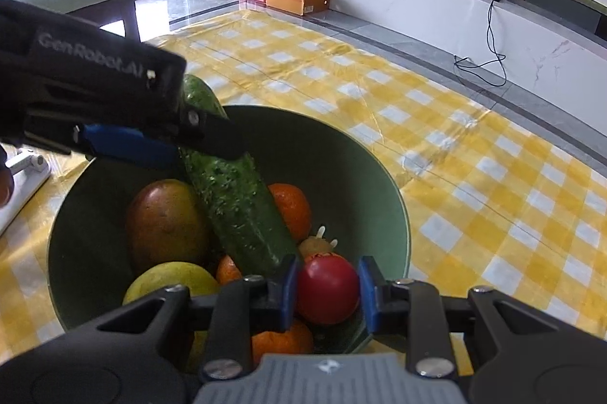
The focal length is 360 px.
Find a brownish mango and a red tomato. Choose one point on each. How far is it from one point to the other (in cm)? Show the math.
Brownish mango: at (166, 223), depth ≈ 19.8 cm
Red tomato: at (327, 288), depth ≈ 18.9 cm
Gap in the image plane ≈ 10.1 cm
Depth gap = 19.8 - 18.9 = 0.9 cm
Total distance = √(gap in the image plane² + depth gap²) = √(10.1² + 0.9²) = 10.1 cm
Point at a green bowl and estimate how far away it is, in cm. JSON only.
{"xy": [374, 162], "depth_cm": 21.5}
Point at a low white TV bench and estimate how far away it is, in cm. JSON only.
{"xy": [504, 33], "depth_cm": 134.2}
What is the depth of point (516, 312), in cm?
7.9
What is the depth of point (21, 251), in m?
0.221
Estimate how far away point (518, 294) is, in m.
0.243
